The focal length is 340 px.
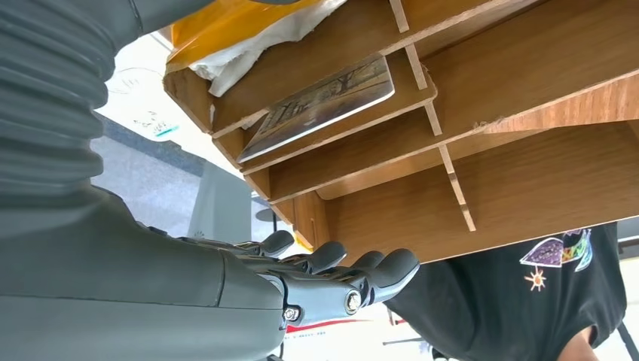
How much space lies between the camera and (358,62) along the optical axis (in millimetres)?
135

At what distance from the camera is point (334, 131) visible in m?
0.159

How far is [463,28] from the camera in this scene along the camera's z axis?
0.545 ft

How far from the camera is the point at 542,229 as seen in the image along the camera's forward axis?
0.191 metres

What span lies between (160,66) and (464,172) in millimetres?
202

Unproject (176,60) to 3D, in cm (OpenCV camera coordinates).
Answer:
(-6.3, -5.3, 14.9)

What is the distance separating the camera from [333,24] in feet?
0.492

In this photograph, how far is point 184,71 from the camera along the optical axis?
0.530ft

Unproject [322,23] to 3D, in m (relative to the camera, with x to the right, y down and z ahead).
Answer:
(0.002, -0.071, 0.153)

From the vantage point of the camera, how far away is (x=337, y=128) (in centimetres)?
15.8

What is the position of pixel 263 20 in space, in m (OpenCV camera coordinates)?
(-0.023, -0.065, 0.138)

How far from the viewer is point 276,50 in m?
0.164

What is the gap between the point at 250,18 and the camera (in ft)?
0.456
